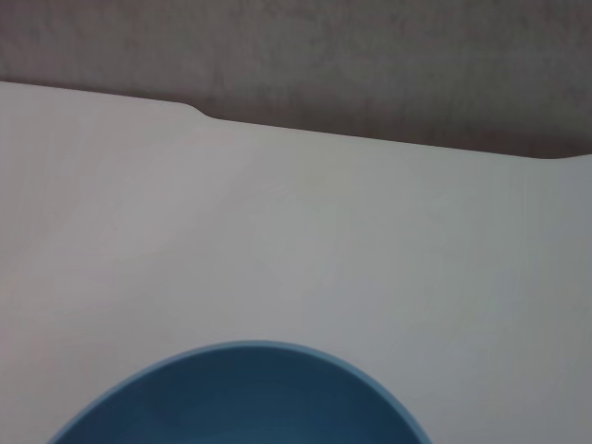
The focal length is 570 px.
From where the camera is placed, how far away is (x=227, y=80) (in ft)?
1.95

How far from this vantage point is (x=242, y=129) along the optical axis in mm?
562

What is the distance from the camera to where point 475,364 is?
313 mm

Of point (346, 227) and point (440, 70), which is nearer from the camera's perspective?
point (346, 227)

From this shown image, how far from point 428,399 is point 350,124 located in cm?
32.4

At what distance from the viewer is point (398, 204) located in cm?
43.9

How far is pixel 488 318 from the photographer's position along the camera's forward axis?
0.34 m

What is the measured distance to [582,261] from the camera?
373mm

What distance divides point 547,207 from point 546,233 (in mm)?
31

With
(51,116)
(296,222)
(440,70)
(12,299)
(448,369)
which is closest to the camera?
(448,369)

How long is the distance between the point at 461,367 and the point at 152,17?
45.9 cm

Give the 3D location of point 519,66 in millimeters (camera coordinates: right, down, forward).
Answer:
(181, -126, 467)

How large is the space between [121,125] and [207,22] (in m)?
0.14

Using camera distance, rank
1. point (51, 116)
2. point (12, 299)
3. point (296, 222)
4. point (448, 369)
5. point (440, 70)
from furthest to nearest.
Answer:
point (51, 116) → point (440, 70) → point (296, 222) → point (12, 299) → point (448, 369)

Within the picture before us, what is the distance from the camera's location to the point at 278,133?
55.0 cm

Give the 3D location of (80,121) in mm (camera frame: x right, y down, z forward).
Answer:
(-225, -105, 609)

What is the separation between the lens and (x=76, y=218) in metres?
0.46

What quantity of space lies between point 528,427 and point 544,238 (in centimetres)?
15.6

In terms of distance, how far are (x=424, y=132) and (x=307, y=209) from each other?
0.16 metres

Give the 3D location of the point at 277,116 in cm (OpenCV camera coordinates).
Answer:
(-2.0, -10.9, 59.3)

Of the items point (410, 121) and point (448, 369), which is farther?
point (410, 121)

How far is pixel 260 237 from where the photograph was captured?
42.0 centimetres

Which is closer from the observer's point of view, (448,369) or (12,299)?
(448,369)
